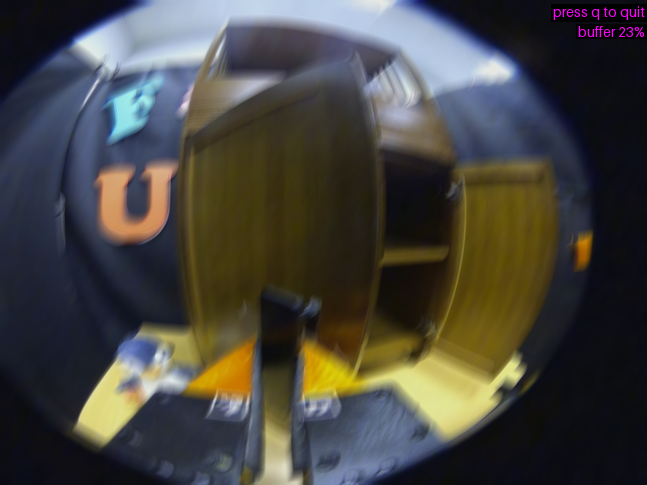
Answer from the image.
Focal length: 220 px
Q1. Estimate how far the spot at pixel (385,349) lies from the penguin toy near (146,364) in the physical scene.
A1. Roughly 0.507 m.

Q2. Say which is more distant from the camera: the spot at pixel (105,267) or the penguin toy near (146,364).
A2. The spot at pixel (105,267).

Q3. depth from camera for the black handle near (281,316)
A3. Roughly 0.109 m.

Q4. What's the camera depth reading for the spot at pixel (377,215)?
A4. Roughly 0.115 m.

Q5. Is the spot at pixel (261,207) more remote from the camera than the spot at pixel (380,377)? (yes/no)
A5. No.

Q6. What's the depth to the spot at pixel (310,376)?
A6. Roughly 0.086 m.

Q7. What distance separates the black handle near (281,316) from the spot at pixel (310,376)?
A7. Roughly 0.040 m.

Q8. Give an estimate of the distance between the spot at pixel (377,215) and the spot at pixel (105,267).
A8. Roughly 0.798 m.

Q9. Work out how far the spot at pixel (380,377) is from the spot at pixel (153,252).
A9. Roughly 0.782 m.

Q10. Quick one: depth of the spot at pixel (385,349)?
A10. Roughly 0.460 m.

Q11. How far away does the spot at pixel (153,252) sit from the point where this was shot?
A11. Roughly 0.522 m.

